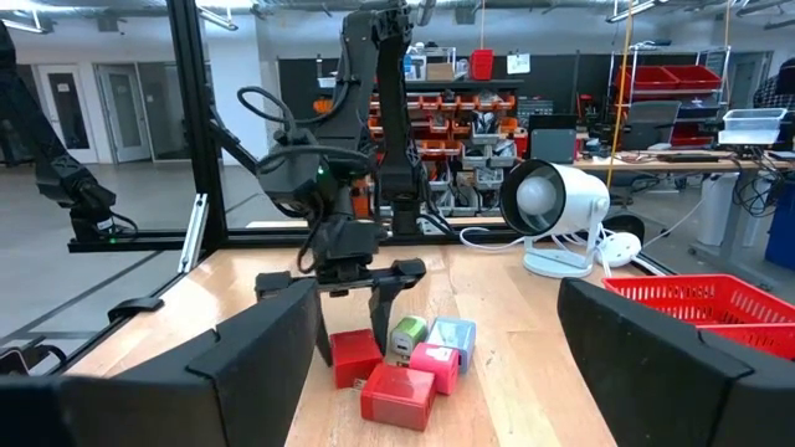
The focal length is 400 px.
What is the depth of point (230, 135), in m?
0.689
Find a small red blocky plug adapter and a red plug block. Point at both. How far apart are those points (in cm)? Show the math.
Small red blocky plug adapter: at (435, 359), depth ≈ 35.2 cm
Red plug block: at (357, 358), depth ≈ 37.1 cm
Gap across the image ≈ 7.1 cm
Depth gap = 37.1 - 35.2 = 1.9 cm
Distance = √(gap across the image² + depth gap²) = √(7.1² + 1.9²) = 7.3 cm
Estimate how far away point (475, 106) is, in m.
2.136
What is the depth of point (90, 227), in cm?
73.1
